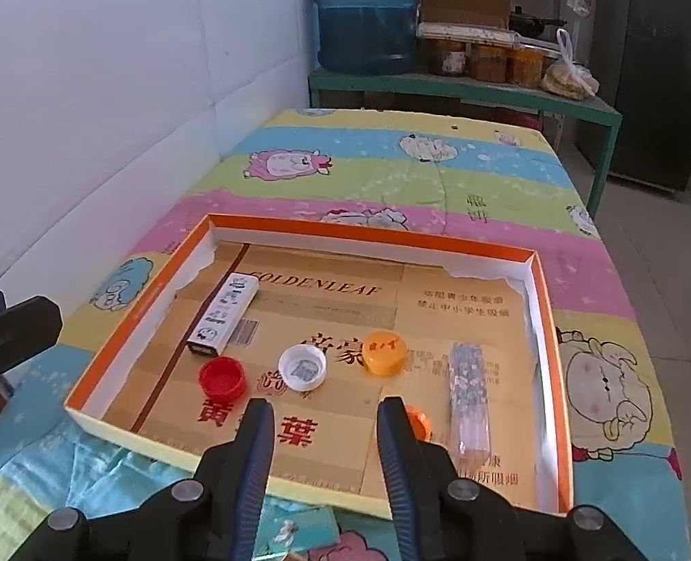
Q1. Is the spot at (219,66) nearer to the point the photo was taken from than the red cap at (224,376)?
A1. no

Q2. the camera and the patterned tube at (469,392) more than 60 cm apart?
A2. no

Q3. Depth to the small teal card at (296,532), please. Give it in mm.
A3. That's 187 mm.

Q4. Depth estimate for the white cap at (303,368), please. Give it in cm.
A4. I'd say 27.2 cm.

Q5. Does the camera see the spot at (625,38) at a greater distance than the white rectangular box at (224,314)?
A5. yes

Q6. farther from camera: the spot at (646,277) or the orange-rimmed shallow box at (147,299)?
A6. The more distant is the spot at (646,277).

